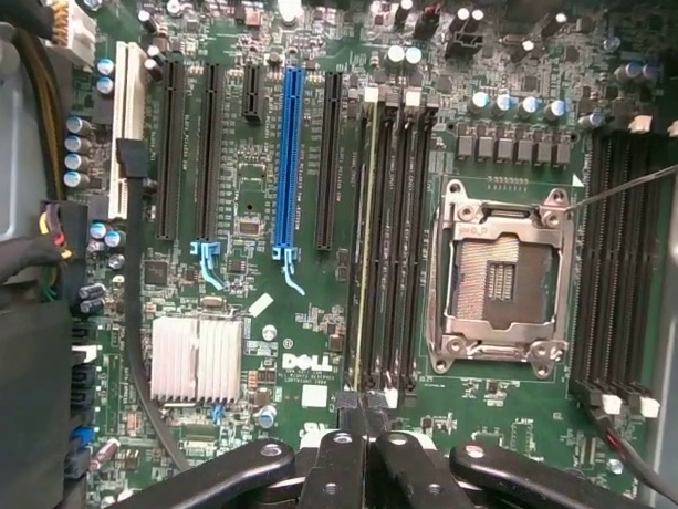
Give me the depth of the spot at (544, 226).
Roughly 23.2 cm.

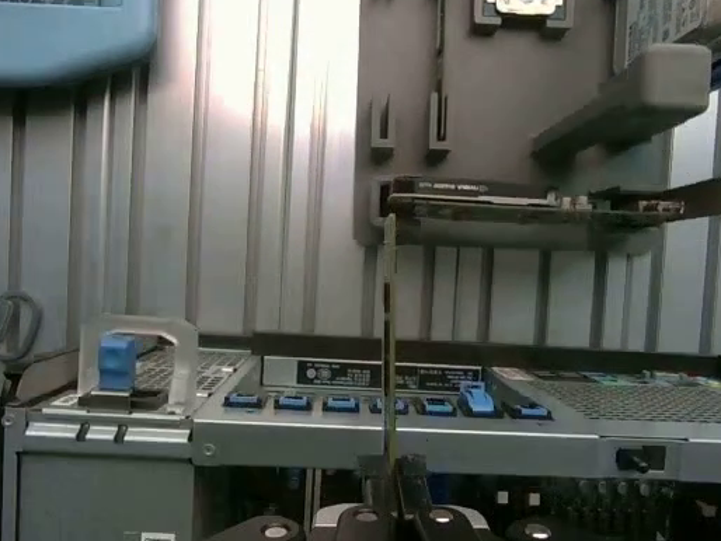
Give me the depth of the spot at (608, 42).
Roughly 37.3 cm.

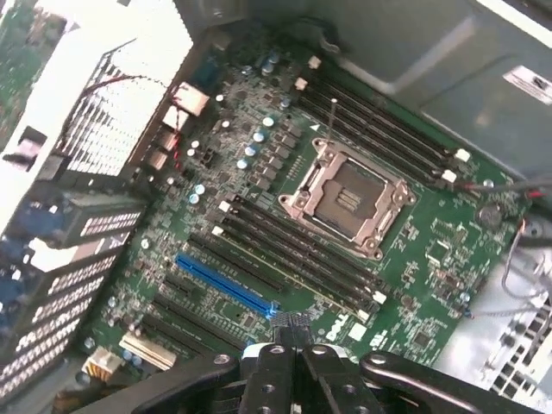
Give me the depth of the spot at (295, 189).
Roughly 29.3 cm.

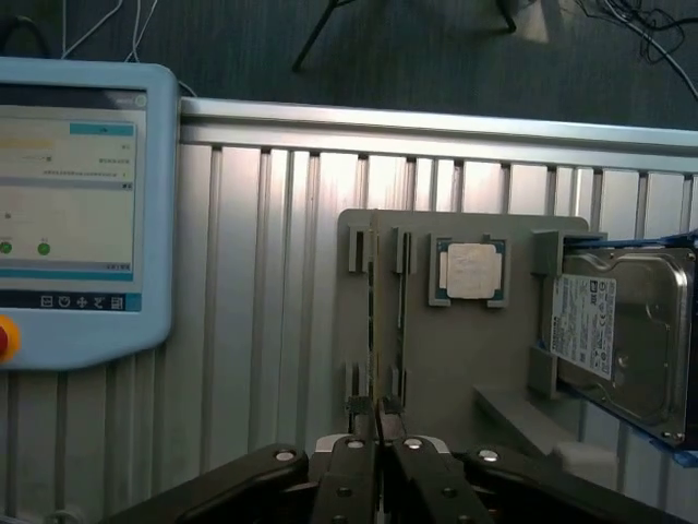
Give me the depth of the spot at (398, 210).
Roughly 35.3 cm.

